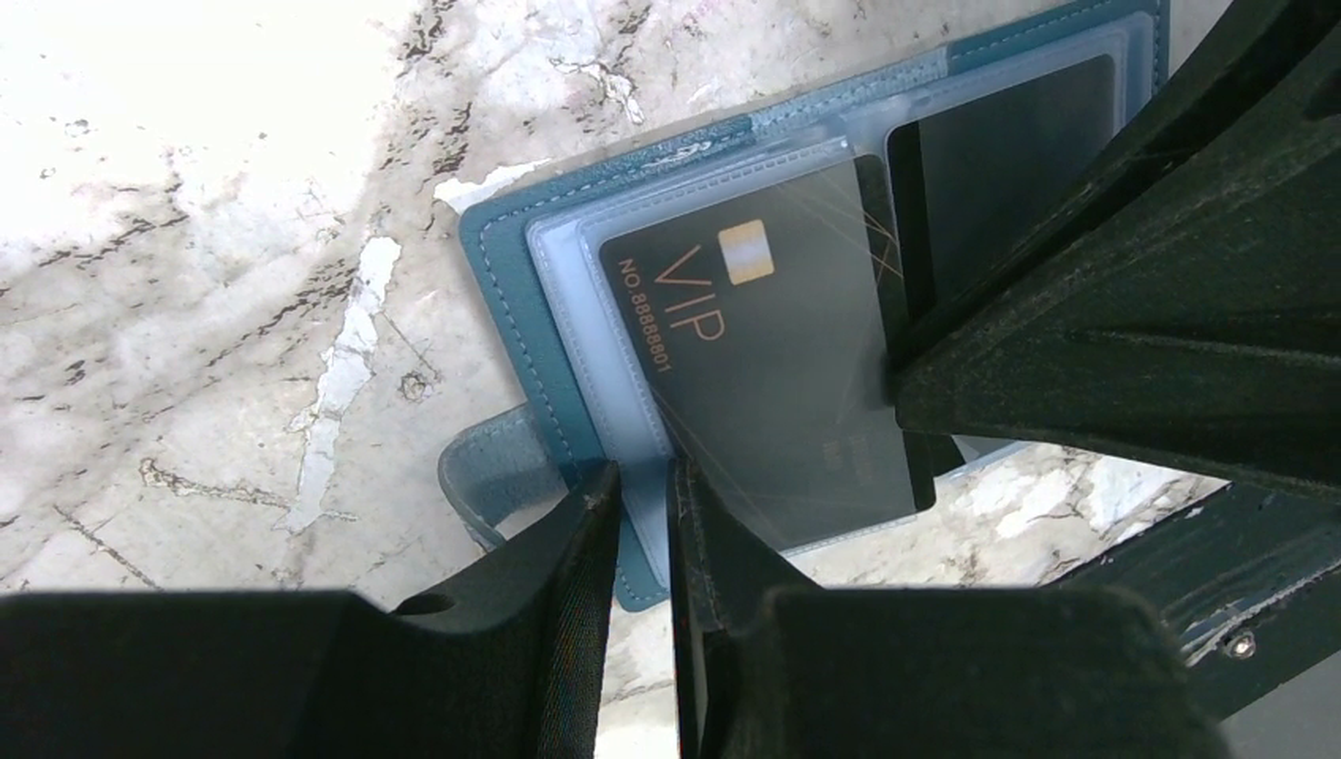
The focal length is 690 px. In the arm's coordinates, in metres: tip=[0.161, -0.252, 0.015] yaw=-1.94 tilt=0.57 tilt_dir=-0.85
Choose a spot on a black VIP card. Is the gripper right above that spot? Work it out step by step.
Black VIP card: pixel (756, 283)
Where the gripper would land: (643, 472)
Error right in the picture ≈ 0.024 m
Error up in the picture ≈ 0.040 m
Picture right, in the arm's axes = (cos(yaw), sin(yaw)) = (cos(-1.94), sin(-1.94)) = (-0.361, -0.933)
Picture up, in the arm's axes = (-sin(yaw), cos(yaw)) = (0.933, -0.361)
Move = error right × picture right + error up × picture up = 0.024 × (-0.361, -0.933) + 0.040 × (0.933, -0.361) = (0.029, -0.037) m
New position = tip + move = (0.161, -0.252) + (0.029, -0.037) = (0.190, -0.289) m
Length of the move = √(0.029² + (-0.037)²) = 0.047 m
Lined up (within 0.02 m)? 0.047 ≥ 0.02, so no
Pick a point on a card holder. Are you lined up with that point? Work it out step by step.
Card holder: pixel (1041, 86)
Where the gripper would land: (643, 472)
Error right in the picture ≈ 0.086 m
Error up in the picture ≈ 0.078 m
Picture right, in the arm's axes = (cos(yaw), sin(yaw)) = (cos(-1.94), sin(-1.94)) = (-0.361, -0.933)
Picture up, in the arm's axes = (-sin(yaw), cos(yaw)) = (0.933, -0.361)
Move = error right × picture right + error up × picture up = 0.086 × (-0.361, -0.933) + 0.078 × (0.933, -0.361) = (0.042, -0.108) m
New position = tip + move = (0.161, -0.252) + (0.042, -0.108) = (0.203, -0.360) m
Length of the move = √(0.042² + (-0.108)²) = 0.116 m
Lined up (within 0.02 m)? 0.116 ≥ 0.02, so no
